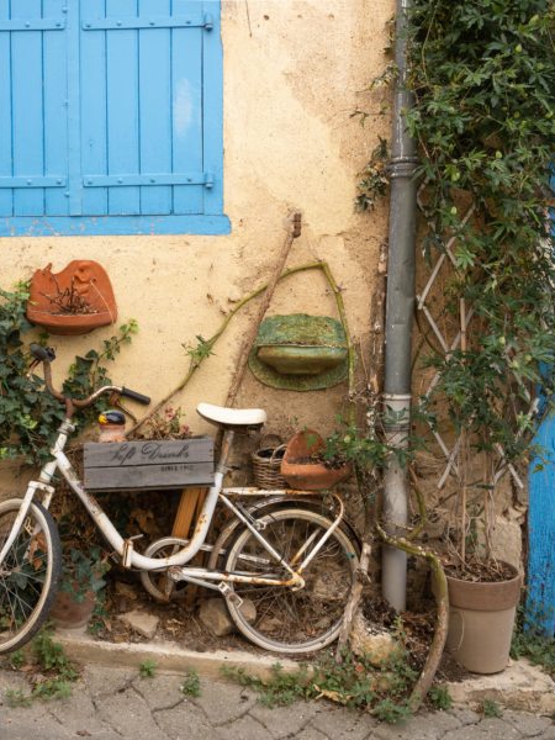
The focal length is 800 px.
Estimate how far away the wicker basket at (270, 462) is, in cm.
382.6
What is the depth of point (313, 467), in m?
3.73
